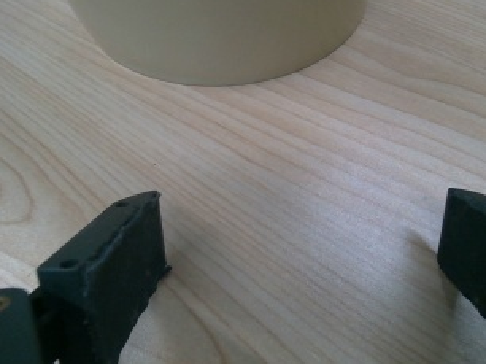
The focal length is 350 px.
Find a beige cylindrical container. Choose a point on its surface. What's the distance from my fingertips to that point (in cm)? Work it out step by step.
Where the fingertips would meet: at (299, 202), depth: about 11.2 cm
Beige cylindrical container: at (213, 38), depth: about 11.5 cm
Forward = object depth - fingertip depth = 11.5 - 11.2 = 0.3 cm
Right of the fingertips: about -2.9 cm
Down from the fingertips: about -5.5 cm
Total distance = sqrt(forward^2 + right^2 + down^2) = sqrt(0.3^2 + (-2.9)^2 + (-5.5)^2) = 6.2 cm
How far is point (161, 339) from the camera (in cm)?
9.1
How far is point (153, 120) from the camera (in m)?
0.127
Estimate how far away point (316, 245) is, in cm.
10.4
